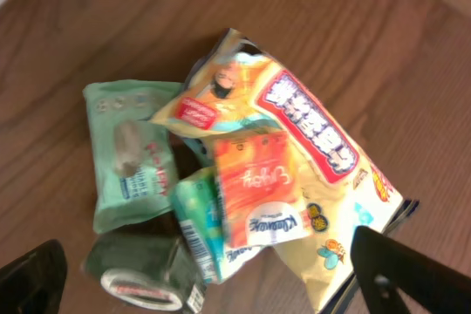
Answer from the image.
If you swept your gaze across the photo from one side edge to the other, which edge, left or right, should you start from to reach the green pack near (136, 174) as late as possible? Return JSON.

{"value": "right"}

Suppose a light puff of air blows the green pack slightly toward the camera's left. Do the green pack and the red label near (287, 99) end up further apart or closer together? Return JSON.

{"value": "further apart"}

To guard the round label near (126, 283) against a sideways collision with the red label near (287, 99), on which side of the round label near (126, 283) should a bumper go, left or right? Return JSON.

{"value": "right"}

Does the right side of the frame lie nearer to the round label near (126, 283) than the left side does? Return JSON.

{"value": "no"}

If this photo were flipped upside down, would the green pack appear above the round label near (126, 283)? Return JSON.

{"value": "no"}

